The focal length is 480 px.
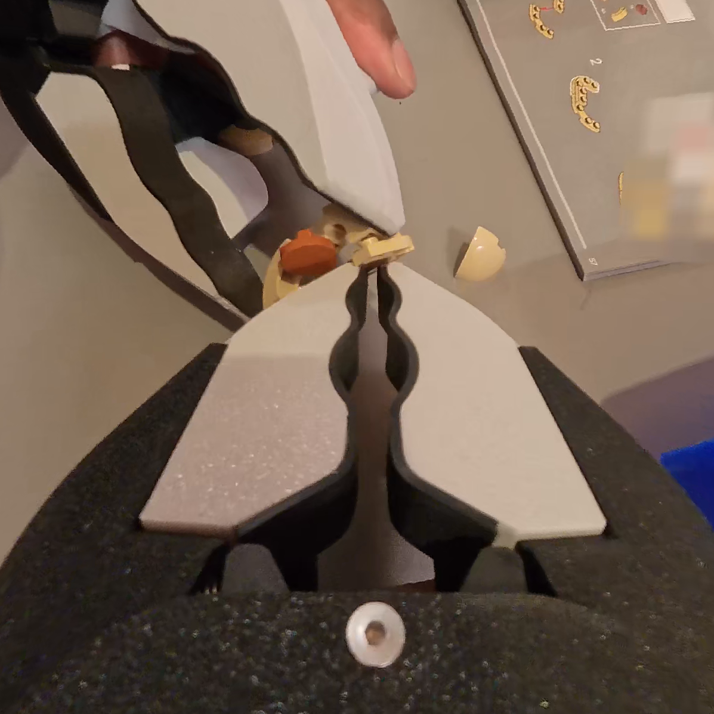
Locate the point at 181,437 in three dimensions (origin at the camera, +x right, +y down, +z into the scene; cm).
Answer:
(-2.7, 1.2, 7.9)

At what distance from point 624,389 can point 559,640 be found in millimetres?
148

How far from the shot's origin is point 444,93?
21.1 cm

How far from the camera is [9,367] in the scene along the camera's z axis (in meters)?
0.17

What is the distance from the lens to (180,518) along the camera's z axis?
6.8 cm

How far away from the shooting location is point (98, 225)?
18.6cm

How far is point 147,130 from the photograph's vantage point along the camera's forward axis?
13.0 centimetres

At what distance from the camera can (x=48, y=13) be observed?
0.12m

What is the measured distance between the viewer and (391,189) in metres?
0.11

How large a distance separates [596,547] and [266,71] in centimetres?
10.6

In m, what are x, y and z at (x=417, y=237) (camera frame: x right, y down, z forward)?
(0.025, -0.050, 0.190)

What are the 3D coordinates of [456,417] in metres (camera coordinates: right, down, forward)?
(0.017, 0.009, 0.081)

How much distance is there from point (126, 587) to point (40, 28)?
140 millimetres

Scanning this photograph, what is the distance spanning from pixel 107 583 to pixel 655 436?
6.95 inches

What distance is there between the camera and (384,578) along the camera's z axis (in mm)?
158

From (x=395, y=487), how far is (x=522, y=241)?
0.15 meters

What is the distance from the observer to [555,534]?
66 millimetres
